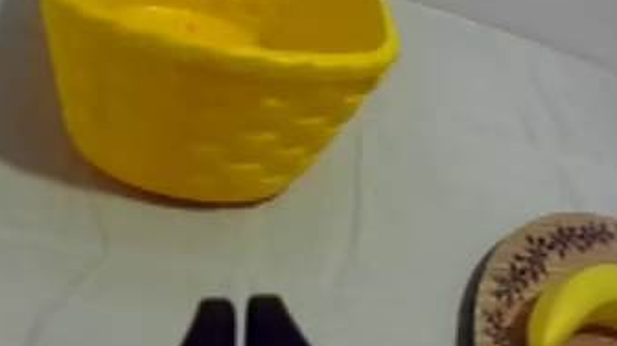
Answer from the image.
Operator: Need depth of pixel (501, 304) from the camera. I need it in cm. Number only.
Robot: 40.9
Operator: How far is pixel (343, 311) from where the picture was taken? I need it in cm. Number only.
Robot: 38.3
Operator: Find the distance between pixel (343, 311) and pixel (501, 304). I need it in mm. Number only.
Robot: 100
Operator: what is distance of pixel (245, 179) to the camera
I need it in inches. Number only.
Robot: 15.4
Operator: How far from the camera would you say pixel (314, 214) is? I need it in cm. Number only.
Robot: 43.6
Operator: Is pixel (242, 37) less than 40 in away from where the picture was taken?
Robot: yes
